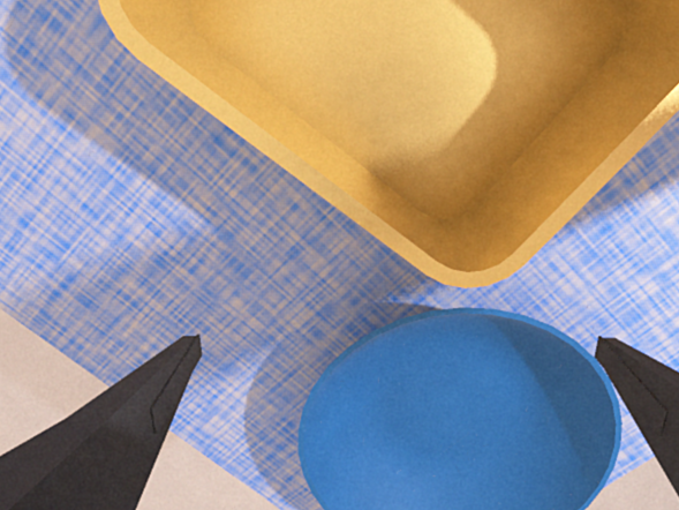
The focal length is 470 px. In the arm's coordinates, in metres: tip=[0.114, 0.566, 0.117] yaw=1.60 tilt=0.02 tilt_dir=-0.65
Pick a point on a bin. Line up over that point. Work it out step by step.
Bin: at (434, 81)
Where the gripper would land: (388, 242)
Error right in the picture ≈ 0.021 m
Error up in the picture ≈ 0.052 m
Picture right, in the arm's axes = (cos(yaw), sin(yaw)) = (cos(1.60), sin(1.60)) = (-0.029, 1.000)
Picture up, in the arm's axes = (-sin(yaw), cos(yaw)) = (-1.000, -0.029)
Move = error right × picture right + error up × picture up = 0.021 × (-0.029, 1.000) + 0.052 × (-1.000, -0.029) = (-0.053, 0.019) m
Goal = tip + move = (0.114, 0.566) + (-0.053, 0.019) = (0.061, 0.585) m
Distance to move = √((-0.053)² + 0.019²) = 0.056 m
Lined up already (within 0.02 m)? 0.056 ≥ 0.02, so no
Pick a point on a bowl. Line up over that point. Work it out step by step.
Bowl: at (460, 420)
Where the gripper would land: (388, 242)
Error right in the picture ≈ 0.047 m
Error up in the picture ≈ -0.132 m
Picture right, in the arm's axes = (cos(yaw), sin(yaw)) = (cos(1.60), sin(1.60)) = (-0.029, 1.000)
Picture up, in the arm's axes = (-sin(yaw), cos(yaw)) = (-1.000, -0.029)
Move = error right × picture right + error up × picture up = 0.047 × (-0.029, 1.000) + (-0.132) × (-1.000, -0.029) = (0.131, 0.051) m
Goal = tip + move = (0.114, 0.566) + (0.131, 0.051) = (0.245, 0.617) m
Distance to move = √(0.131² + 0.051²) = 0.141 m
Lined up already (within 0.02 m)? 0.141 ≥ 0.02, so no
